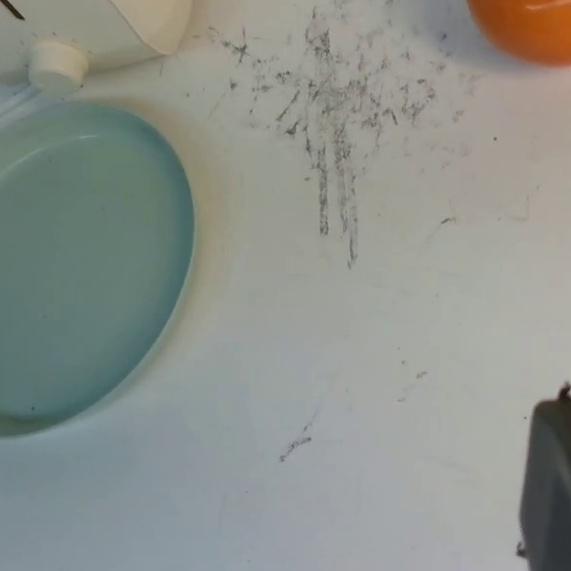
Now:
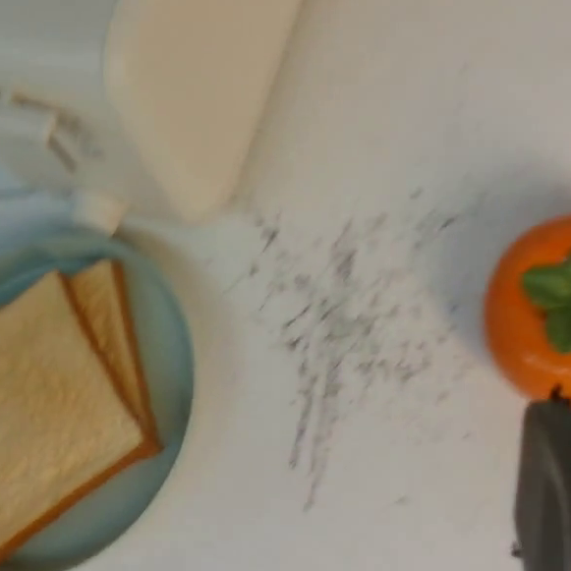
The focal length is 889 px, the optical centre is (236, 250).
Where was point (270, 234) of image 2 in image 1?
[240, 49]
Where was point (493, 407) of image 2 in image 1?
[514, 100]
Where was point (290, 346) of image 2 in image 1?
[289, 133]
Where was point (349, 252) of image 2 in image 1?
[322, 33]
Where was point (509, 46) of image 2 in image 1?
out of view
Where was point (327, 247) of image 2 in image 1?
[300, 36]
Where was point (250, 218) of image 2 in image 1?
[216, 44]
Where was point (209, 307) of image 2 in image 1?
[199, 133]
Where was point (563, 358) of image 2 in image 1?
out of view
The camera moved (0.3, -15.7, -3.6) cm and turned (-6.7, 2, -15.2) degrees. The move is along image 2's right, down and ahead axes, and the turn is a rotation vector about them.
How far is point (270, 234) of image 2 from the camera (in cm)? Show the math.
Match in image 1: (240, 49)
Lens distortion: small
Without the rotation = (240, 49) rotated by (6.7, -2, 15.2) degrees = (277, -58)
Shift in y = -58 - 234 = -292 px
Pixels from centre = -58 - 250 = -308 px
Depth = (focal length × move down - pixels from centre × move ahead) / shift = (889 × (-15.7) - (-308) × (-3.6)) / (-292) = (-13957.3 - 1108.8) / (-292) = -15066.1 / (-292) = 51.6 cm
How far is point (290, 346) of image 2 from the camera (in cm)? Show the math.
Match in image 1: (289, 133)
Lens distortion: small
Without the rotation = (289, 133) rotated by (6.7, -2, 15.2) degrees = (302, 41)
Shift in y = 41 - 346 = -305 px
Pixels from centre = 41 - 250 = -209 px
Depth = (focal length × move down - pixels from centre × move ahead) / shift = (889 × (-15.7) - (-209) × (-3.6)) / (-305) = (-13957.3 - 752.4) / (-305) = -14709.7 / (-305) = 48.2 cm
